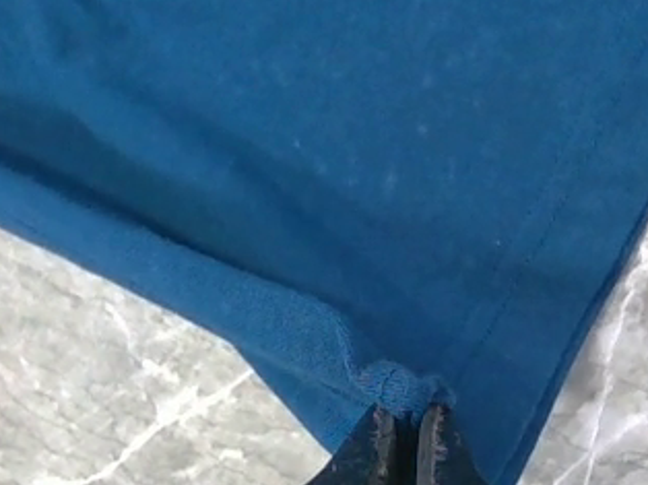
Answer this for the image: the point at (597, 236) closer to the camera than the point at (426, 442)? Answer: nope
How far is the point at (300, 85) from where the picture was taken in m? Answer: 0.225 meters
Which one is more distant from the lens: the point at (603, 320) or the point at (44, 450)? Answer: the point at (44, 450)
